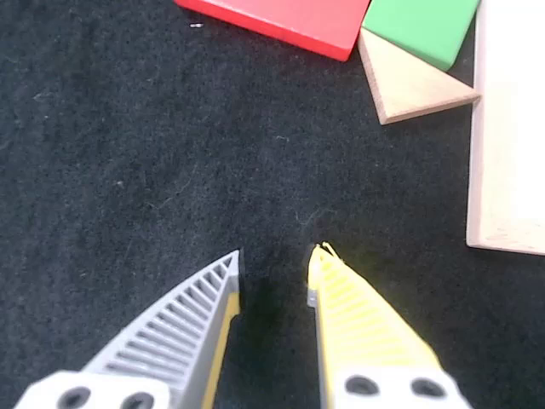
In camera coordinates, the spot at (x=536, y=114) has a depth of 6 inches.
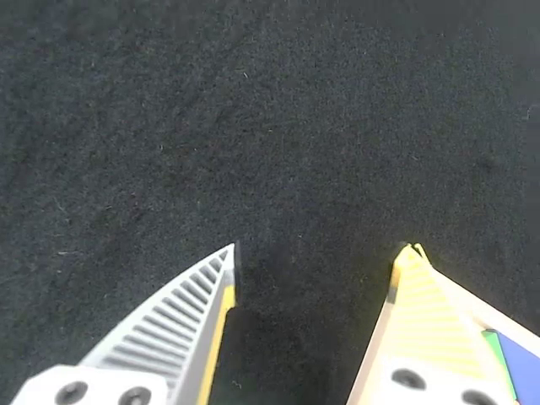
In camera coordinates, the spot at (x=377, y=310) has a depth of 8 inches.
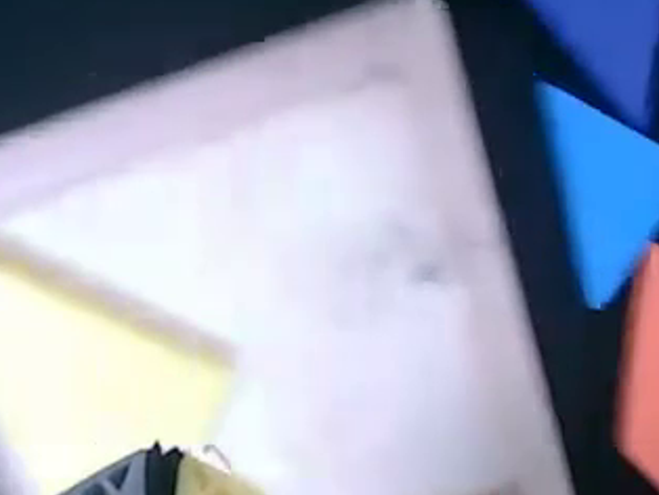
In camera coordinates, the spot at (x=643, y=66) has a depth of 8 inches.
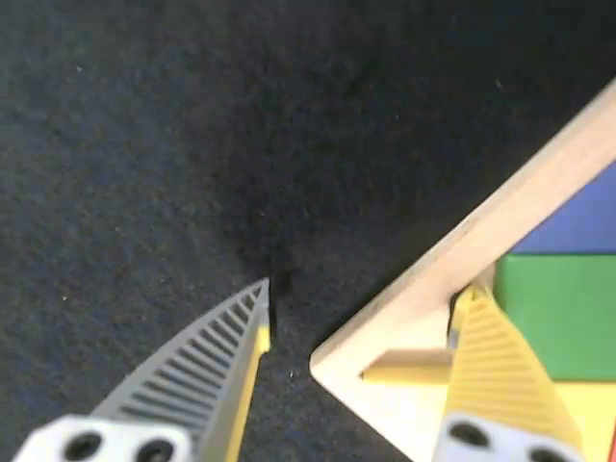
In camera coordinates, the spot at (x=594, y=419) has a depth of 4 inches.
